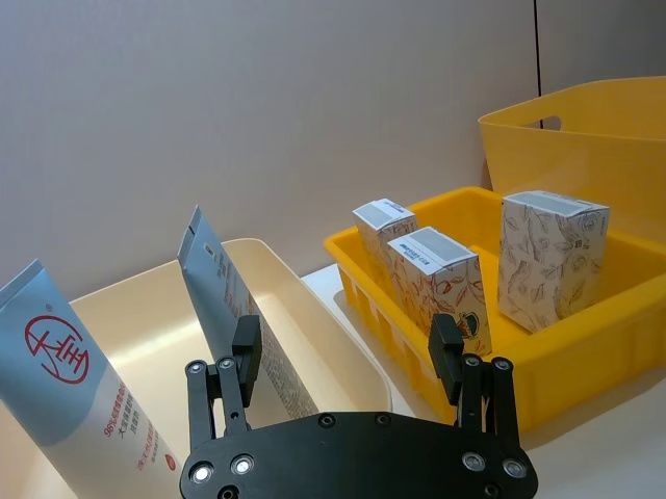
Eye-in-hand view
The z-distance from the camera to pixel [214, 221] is 18.0 in.
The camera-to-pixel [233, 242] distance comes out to 17.8 in.
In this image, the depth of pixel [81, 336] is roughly 8.5 in.
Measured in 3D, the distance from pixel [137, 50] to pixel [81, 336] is 11.3 in.
